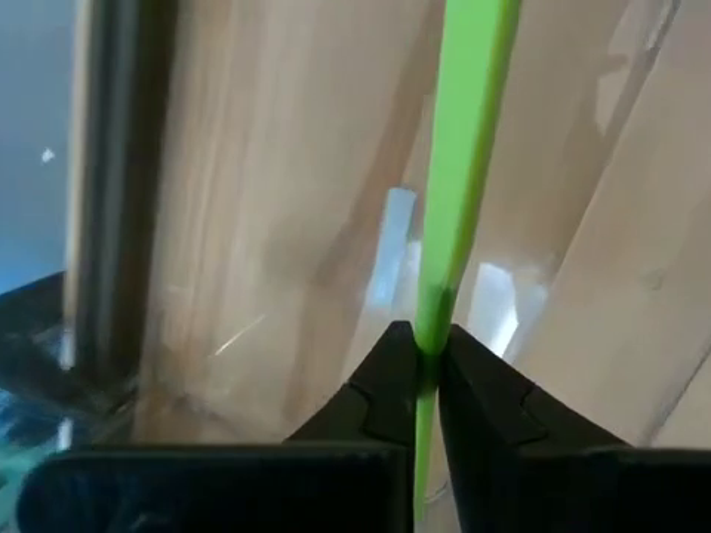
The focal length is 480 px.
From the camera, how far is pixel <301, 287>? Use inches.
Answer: 7.3 in
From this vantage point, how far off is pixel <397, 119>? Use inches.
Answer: 6.1 in
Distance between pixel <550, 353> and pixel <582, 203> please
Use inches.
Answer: 2.0 in
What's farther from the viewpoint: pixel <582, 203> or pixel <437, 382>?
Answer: pixel <582, 203>
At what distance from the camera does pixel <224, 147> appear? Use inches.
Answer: 7.0 in
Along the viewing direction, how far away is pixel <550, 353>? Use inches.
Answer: 6.3 in
